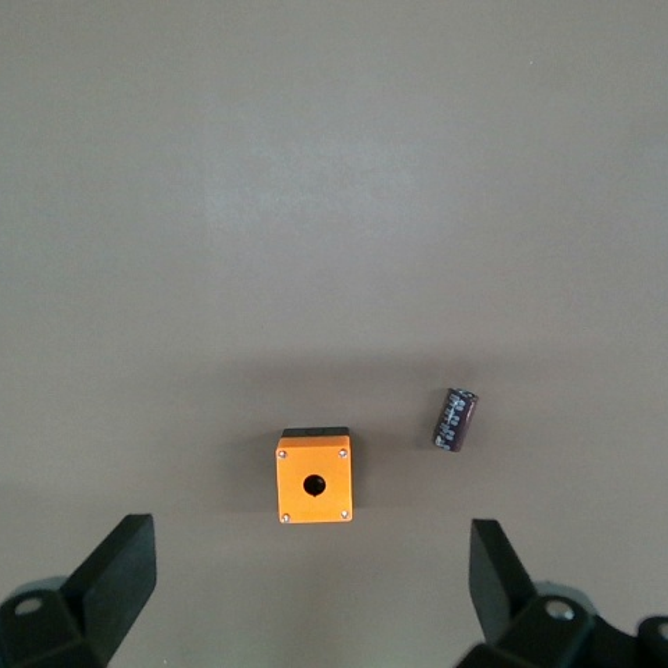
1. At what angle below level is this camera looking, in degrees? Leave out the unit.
82
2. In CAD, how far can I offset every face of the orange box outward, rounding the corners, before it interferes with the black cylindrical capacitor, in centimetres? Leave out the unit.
9.0
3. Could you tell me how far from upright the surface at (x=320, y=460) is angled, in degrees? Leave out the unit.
87
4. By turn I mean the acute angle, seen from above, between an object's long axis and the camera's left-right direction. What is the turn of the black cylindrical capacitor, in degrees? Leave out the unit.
73
